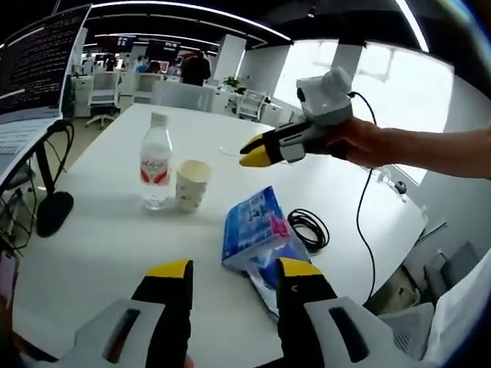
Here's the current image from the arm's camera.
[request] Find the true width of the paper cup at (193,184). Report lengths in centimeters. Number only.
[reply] 5.3
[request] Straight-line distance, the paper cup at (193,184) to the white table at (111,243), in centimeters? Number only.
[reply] 16.5
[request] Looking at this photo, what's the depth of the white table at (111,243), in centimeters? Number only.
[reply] 21.3
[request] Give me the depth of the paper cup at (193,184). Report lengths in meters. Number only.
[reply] 0.284
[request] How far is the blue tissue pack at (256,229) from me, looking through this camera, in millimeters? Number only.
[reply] 255
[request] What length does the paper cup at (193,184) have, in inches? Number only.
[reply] 3.8
